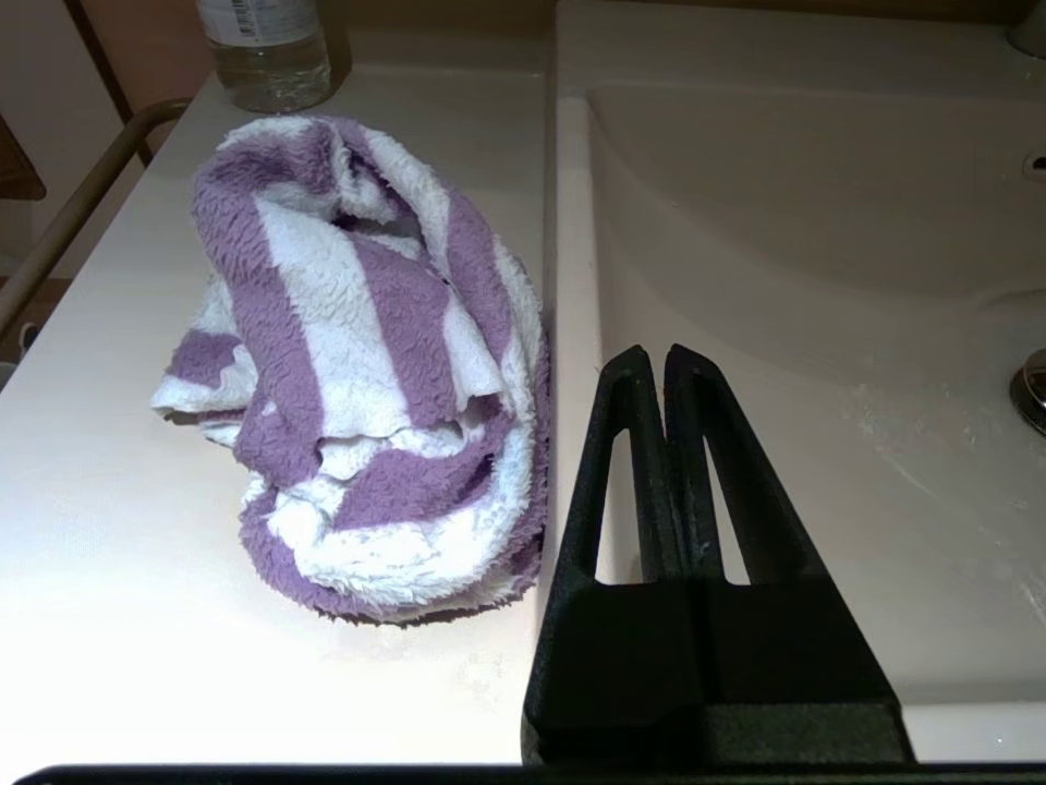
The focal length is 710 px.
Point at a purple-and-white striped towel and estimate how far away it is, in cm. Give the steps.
Pixel: (364, 372)
Opposite edges: (343, 617), (364, 126)
Span in pixels = √((364 − 343)² + (617 − 126)²) = 491 px
Real span ≈ 16.8 cm
Distance from the camera = focal length × real span / span in pixels = 710 × 16.8 / 491 = 24.3 cm
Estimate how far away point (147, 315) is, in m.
0.31
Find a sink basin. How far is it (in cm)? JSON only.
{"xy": [876, 273], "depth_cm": 41.5}
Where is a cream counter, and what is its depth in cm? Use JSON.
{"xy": [59, 612], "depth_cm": 22.1}
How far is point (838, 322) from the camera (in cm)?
39.5
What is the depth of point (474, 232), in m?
0.24
